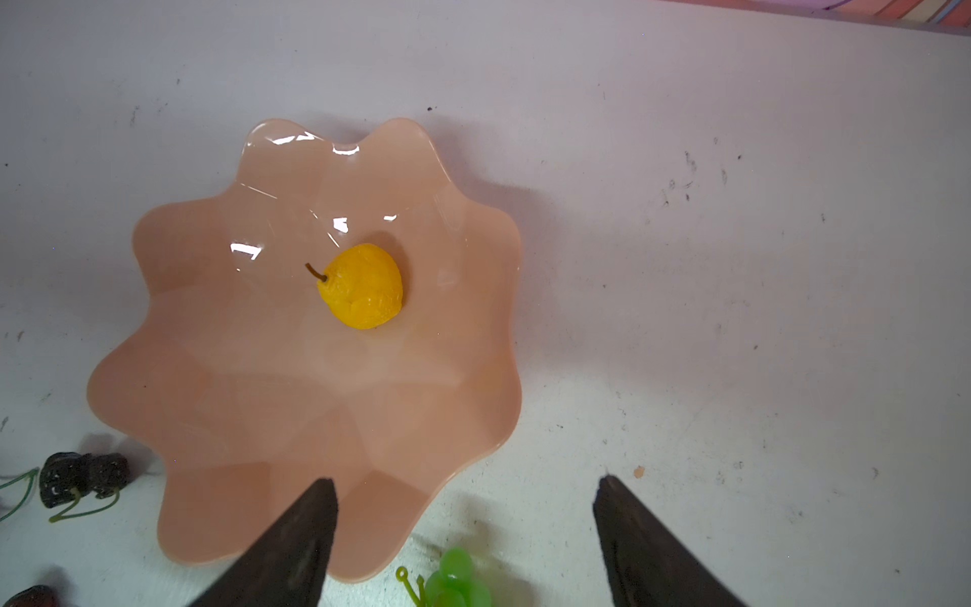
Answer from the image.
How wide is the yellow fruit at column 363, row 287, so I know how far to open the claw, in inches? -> 2.0 in
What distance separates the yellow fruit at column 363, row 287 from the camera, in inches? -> 8.6 in
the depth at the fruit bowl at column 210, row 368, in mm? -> 231 mm
